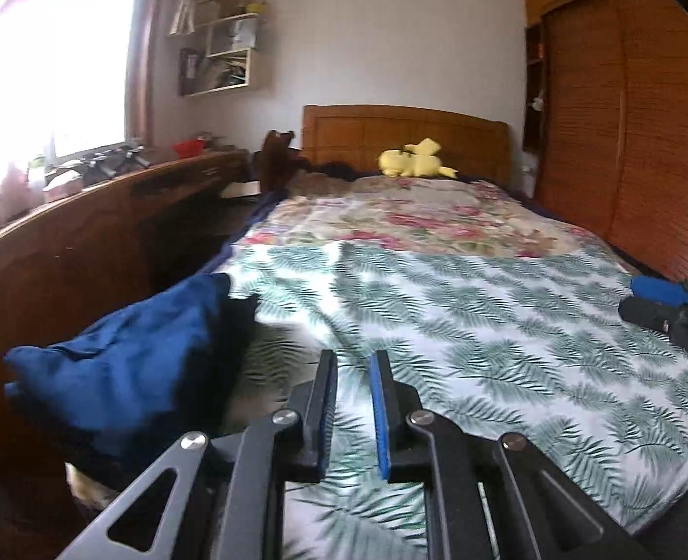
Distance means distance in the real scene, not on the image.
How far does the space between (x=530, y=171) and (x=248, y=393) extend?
8.070 feet

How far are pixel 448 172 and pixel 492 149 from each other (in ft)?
1.77

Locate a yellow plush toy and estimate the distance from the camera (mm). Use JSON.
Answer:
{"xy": [415, 163], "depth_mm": 1723}

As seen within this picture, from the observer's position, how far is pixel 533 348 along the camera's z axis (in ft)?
1.46

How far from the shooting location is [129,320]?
351 millimetres

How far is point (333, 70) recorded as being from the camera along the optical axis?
1.73 m

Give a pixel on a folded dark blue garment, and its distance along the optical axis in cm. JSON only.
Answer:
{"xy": [130, 348], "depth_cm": 29.8}

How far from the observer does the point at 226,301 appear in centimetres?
40.3

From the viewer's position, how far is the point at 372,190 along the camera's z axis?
1589mm

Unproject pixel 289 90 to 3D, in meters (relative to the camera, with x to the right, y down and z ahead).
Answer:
(-0.404, -1.349, 1.811)

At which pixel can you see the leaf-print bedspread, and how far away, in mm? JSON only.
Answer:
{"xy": [481, 328], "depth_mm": 510}

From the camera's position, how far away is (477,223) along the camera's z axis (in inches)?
45.78

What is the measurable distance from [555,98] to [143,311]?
2.16 meters

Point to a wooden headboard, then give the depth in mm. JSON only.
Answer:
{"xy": [407, 134], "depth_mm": 1831}

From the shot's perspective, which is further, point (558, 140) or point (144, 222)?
point (558, 140)

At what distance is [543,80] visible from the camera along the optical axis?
4.136 feet

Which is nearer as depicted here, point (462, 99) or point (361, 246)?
point (361, 246)

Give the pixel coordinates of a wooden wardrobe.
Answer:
(651, 129)

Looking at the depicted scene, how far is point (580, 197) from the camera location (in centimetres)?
117.3

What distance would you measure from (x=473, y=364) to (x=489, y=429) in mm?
133

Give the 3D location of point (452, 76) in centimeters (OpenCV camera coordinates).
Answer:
(76.1, -146.6, 168.2)

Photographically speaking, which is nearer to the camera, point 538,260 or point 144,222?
point 538,260
